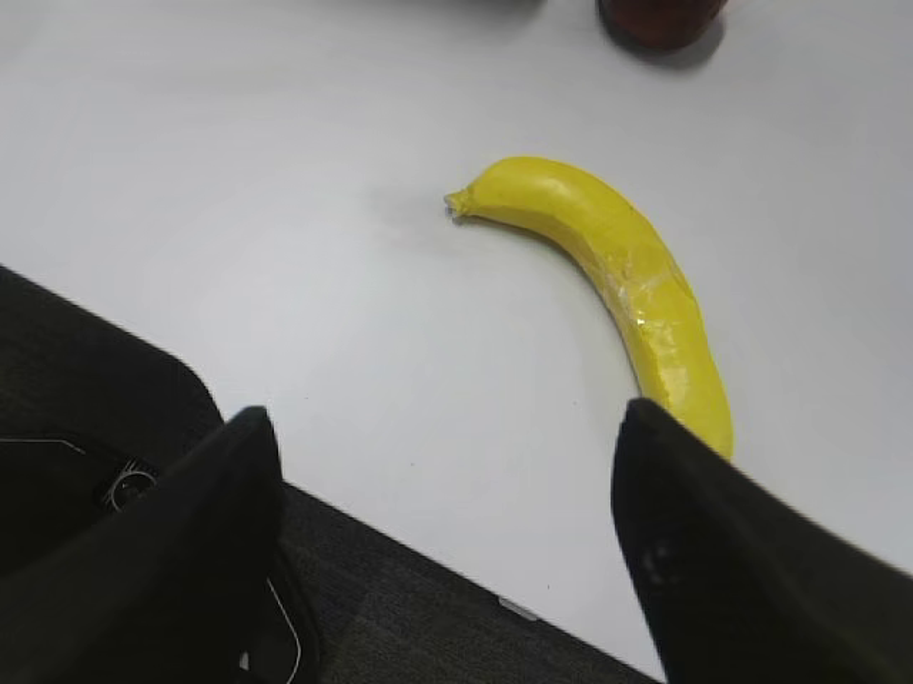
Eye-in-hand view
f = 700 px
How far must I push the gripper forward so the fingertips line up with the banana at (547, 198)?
20.1 cm
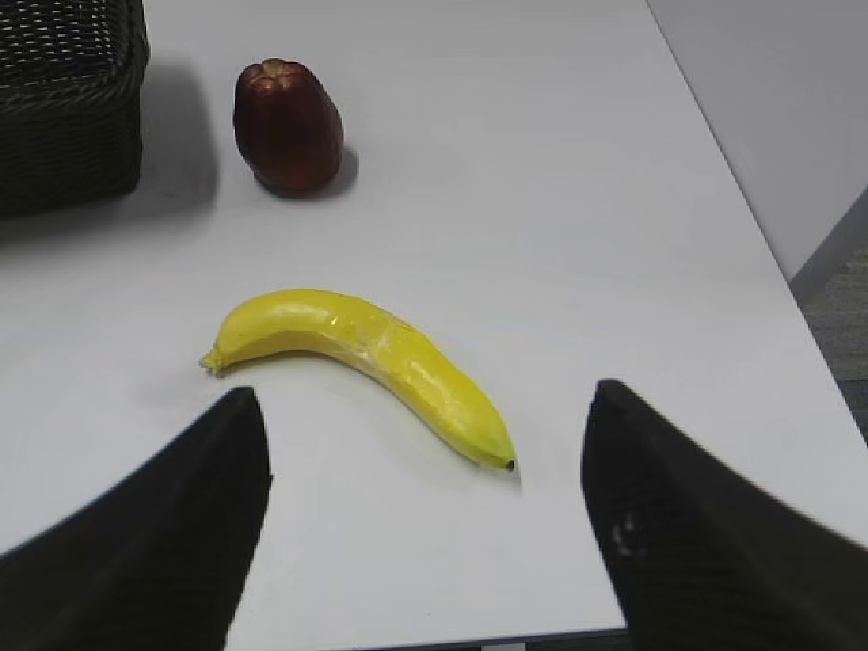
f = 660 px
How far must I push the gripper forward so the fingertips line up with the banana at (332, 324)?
22.0 cm
